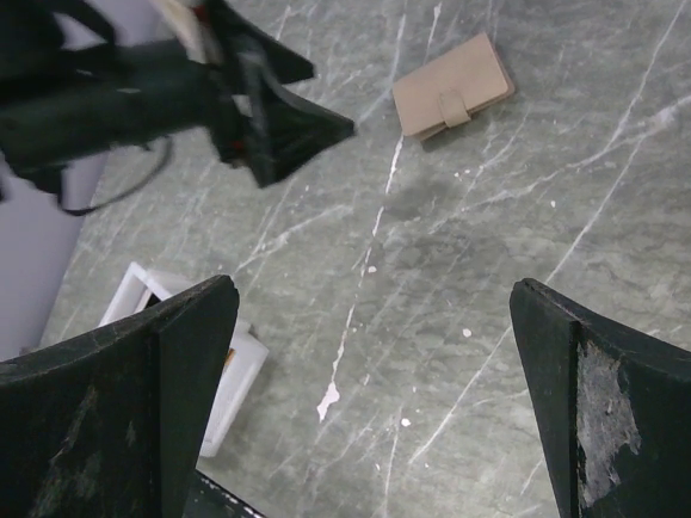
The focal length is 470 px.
To grasp the tan leather-like folding card holder, the gripper must open about 10.6 centimetres.
The tan leather-like folding card holder has a depth from the camera of 44.6 centimetres.
